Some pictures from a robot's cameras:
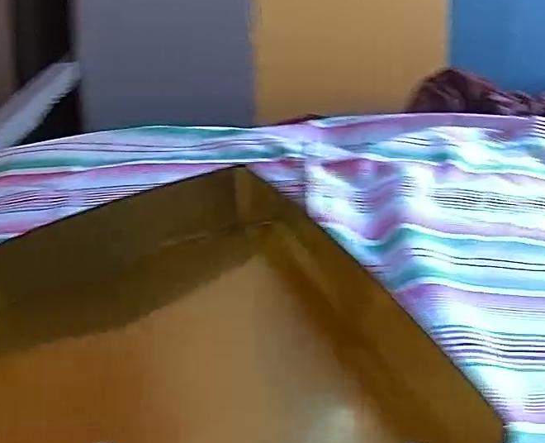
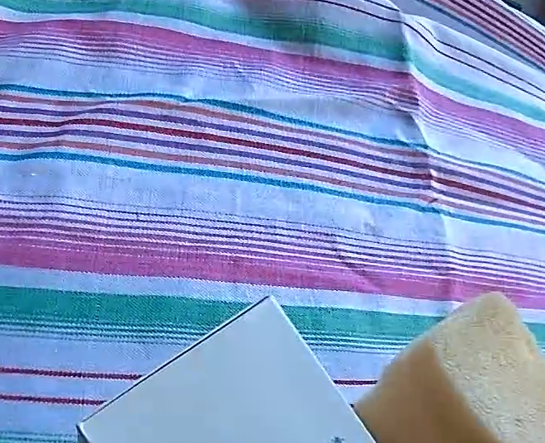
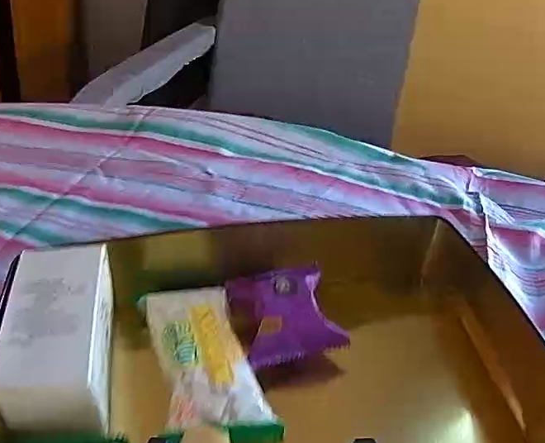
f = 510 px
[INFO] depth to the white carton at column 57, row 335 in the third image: 21.8 cm
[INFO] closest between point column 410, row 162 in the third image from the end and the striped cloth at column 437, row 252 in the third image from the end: the striped cloth at column 437, row 252 in the third image from the end
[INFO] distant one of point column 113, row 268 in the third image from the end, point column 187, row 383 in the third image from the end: point column 113, row 268 in the third image from the end
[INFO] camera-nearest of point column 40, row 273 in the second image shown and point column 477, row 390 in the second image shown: point column 477, row 390 in the second image shown
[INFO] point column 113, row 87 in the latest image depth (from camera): 67.8 cm
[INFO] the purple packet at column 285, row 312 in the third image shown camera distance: 27.0 cm
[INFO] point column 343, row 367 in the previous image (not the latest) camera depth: 16.0 cm
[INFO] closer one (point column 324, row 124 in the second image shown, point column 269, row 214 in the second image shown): point column 269, row 214 in the second image shown
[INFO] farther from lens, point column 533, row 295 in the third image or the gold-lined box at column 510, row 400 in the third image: point column 533, row 295 in the third image
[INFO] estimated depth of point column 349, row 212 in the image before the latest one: 18.9 cm
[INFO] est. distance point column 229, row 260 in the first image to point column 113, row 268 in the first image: 8.7 cm
